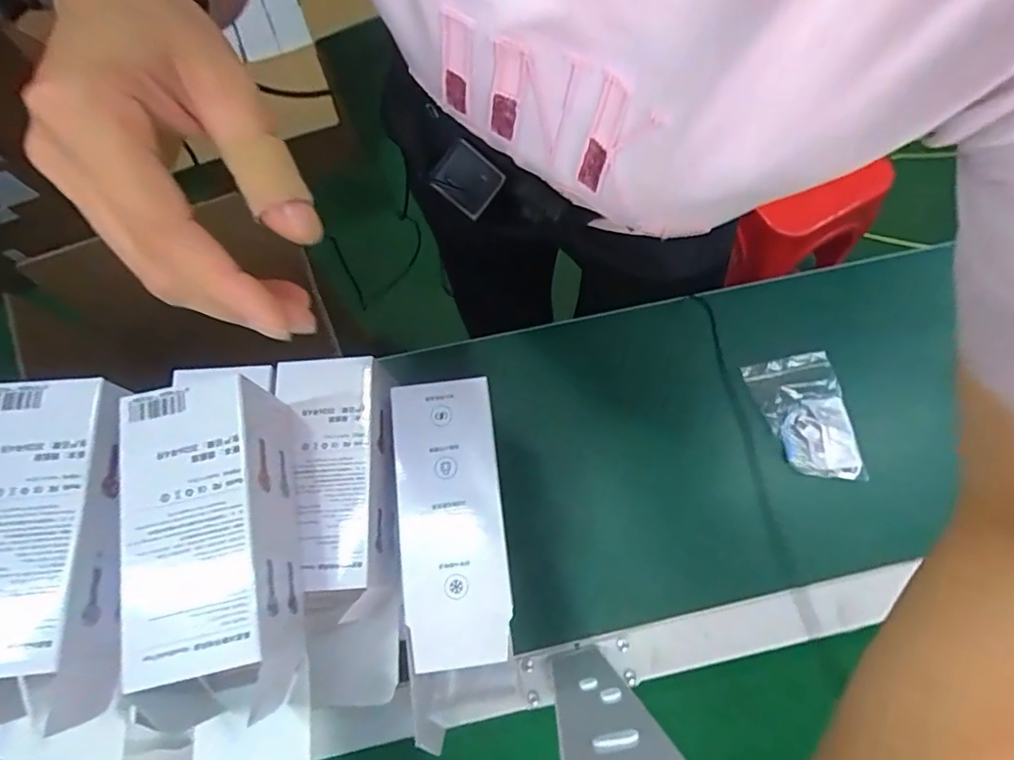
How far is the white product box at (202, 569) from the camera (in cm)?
33.7
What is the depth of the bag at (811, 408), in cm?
54.9
